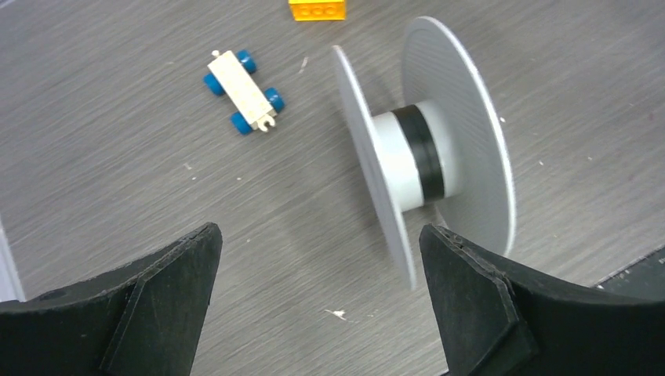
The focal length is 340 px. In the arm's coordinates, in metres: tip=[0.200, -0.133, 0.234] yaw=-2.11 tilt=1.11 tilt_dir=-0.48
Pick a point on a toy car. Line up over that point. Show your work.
Toy car: pixel (231, 66)
Going straight down, the gripper lands at: (352, 252)
Error right in the image ≈ -0.135 m
Error up in the image ≈ 0.210 m
Image right, in the arm's axes = (cos(yaw), sin(yaw)) = (cos(-2.11), sin(-2.11)) = (-0.513, -0.858)
Image up, in the arm's axes = (-sin(yaw), cos(yaw)) = (0.858, -0.513)
Move = error right × image right + error up × image up = -0.135 × (-0.513, -0.858) + 0.210 × (0.858, -0.513) = (0.249, 0.008) m
Goal = tip + move = (0.200, -0.133) + (0.249, 0.008) = (0.449, -0.125) m
Distance to move = √(0.249² + 0.008²) = 0.249 m
Lined up already (within 0.02 m)? 0.249 ≥ 0.02, so no
